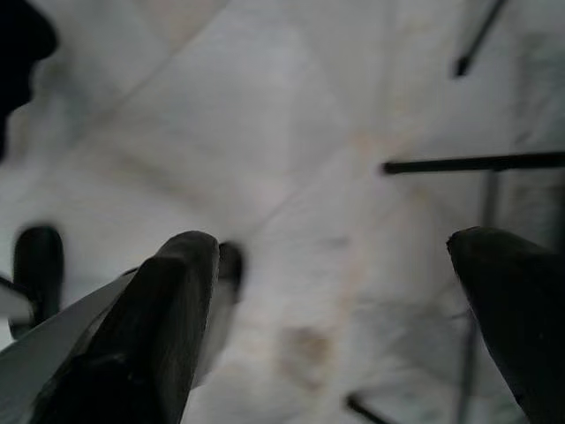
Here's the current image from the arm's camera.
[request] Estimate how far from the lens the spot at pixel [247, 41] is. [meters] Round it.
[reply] From the viewpoint of this photo, the spot at pixel [247, 41] is 0.62m away.
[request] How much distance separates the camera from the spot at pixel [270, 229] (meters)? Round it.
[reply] From the lens, the spot at pixel [270, 229] is about 0.64m away.
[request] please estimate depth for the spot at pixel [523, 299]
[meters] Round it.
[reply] The photo places the spot at pixel [523, 299] at a depth of 0.07m.
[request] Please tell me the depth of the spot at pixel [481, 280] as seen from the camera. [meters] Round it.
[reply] The spot at pixel [481, 280] lies at roughly 0.09m from the camera.
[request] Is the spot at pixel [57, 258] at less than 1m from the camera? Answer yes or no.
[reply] Yes
